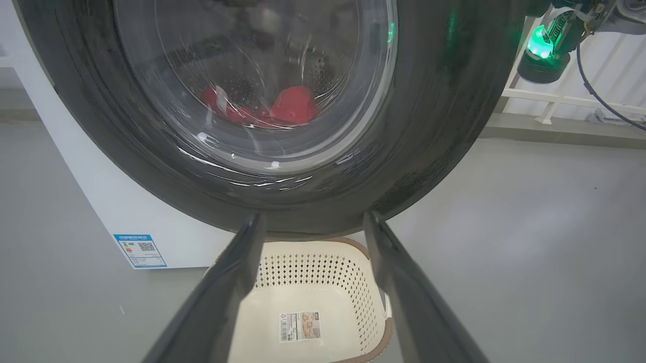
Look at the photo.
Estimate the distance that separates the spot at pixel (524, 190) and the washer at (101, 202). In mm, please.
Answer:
1353 millimeters
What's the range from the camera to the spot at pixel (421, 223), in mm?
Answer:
795 millimeters
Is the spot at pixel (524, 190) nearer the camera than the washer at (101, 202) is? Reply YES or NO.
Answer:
NO
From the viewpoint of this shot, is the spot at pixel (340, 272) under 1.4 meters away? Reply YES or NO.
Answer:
YES
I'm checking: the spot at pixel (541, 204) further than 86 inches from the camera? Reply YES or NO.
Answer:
NO
